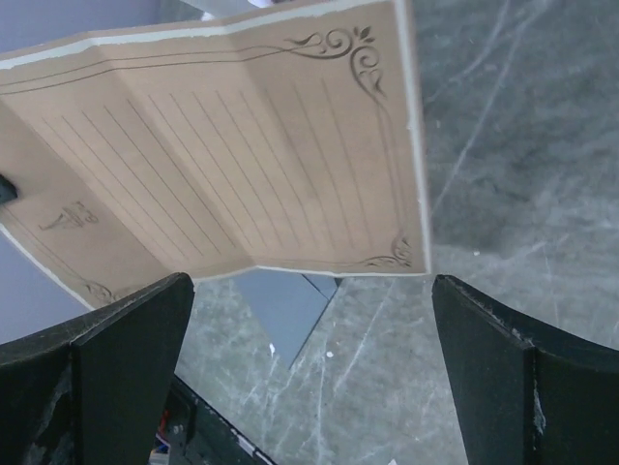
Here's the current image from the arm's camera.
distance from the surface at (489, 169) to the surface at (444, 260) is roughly 75 mm
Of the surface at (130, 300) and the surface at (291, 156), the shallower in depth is the surface at (130, 300).
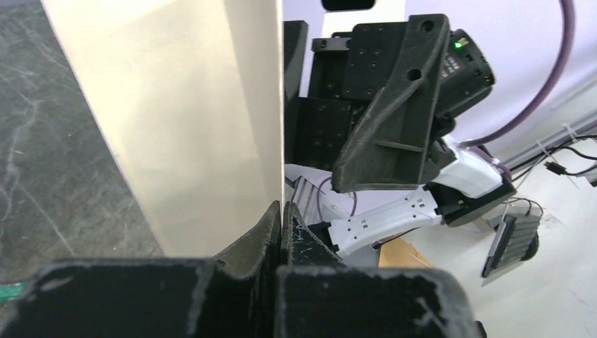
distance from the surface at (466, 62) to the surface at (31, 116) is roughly 629 mm
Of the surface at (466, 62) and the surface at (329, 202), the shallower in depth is the surface at (466, 62).
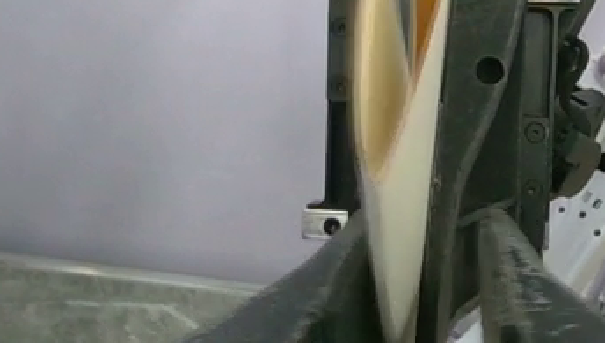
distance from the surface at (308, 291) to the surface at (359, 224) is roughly 30 mm
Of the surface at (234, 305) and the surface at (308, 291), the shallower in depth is the surface at (308, 291).
